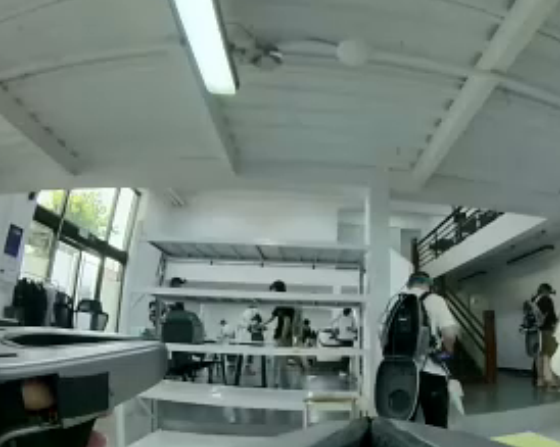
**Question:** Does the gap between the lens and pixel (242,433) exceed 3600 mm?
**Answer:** No

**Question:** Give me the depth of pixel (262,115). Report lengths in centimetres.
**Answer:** 276.1 cm.

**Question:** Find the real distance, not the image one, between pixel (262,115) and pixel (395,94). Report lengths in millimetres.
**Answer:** They're about 1141 mm apart.

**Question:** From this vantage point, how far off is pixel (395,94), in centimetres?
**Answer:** It's 223.6 cm away.

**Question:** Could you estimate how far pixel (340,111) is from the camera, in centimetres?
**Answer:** It's roughly 253.9 cm from the lens.

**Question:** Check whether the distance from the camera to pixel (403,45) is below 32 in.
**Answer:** No

